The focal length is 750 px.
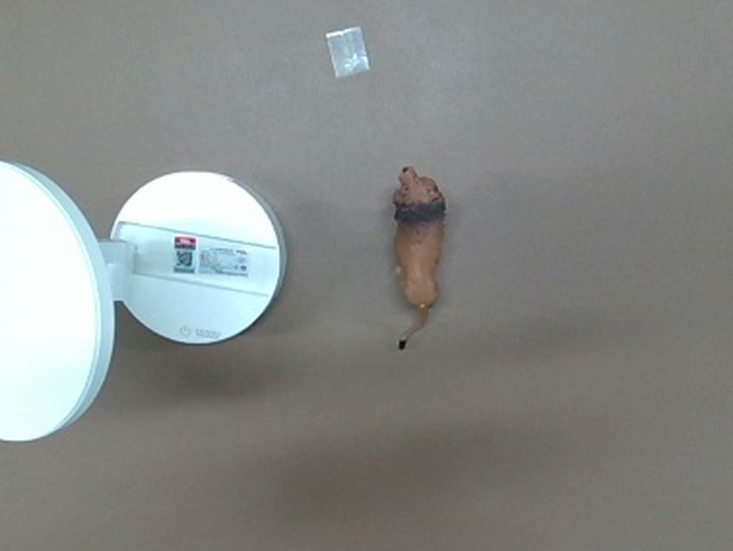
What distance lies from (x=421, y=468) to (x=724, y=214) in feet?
0.938

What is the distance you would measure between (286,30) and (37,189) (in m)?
0.278

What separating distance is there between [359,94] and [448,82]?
62 mm

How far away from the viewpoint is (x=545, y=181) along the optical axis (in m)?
0.538

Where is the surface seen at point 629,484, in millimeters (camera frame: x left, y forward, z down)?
(-200, 561, 159)

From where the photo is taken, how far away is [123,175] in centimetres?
54.1

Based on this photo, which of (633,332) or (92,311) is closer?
(92,311)

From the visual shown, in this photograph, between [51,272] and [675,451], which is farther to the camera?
[675,451]

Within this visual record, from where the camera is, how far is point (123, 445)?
563 millimetres

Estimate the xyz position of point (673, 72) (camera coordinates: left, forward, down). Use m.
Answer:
(-0.212, 0.529, -0.139)

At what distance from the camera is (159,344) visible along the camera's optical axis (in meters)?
0.554

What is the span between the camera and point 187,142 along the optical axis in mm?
538

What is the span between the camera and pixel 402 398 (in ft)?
1.824

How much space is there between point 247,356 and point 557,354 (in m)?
0.229

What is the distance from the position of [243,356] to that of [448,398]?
0.511 ft

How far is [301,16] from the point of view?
0.528 metres

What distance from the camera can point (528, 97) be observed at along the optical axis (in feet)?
1.745

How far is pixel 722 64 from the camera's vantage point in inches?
20.77

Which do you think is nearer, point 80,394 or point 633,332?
point 80,394

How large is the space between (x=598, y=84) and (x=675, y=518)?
329mm

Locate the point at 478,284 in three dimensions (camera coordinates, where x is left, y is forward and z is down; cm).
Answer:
(-8.1, 54.6, 0.7)
